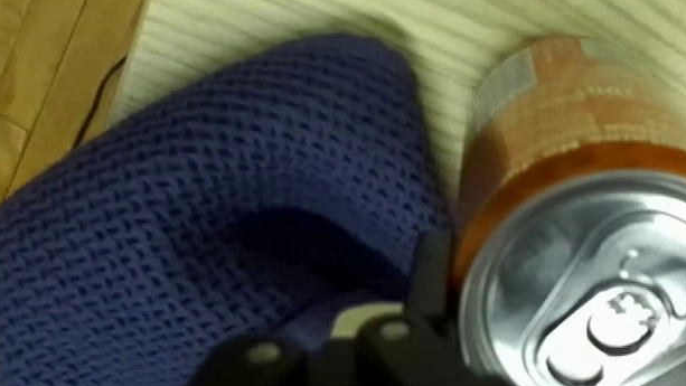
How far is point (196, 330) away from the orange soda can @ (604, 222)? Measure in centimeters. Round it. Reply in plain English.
12 cm or so.
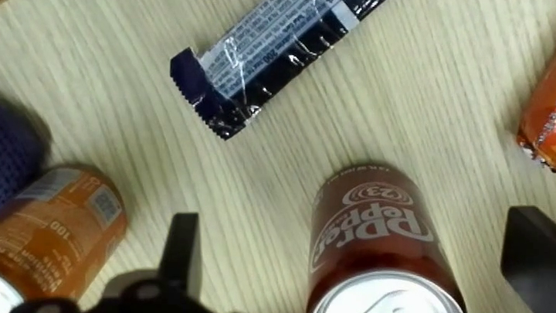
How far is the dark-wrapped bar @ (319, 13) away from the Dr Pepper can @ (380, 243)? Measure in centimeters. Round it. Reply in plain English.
11 cm or so.
